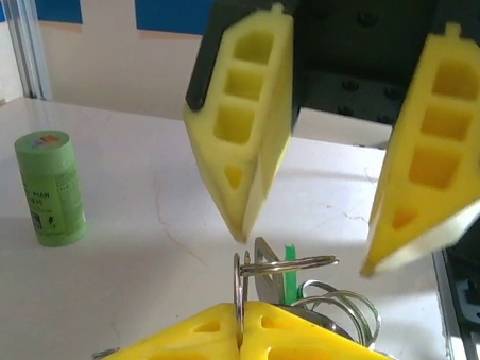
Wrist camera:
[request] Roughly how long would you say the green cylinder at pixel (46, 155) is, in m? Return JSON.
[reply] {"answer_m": 0.113}
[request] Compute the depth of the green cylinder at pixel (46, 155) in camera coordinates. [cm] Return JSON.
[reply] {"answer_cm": 37.1}
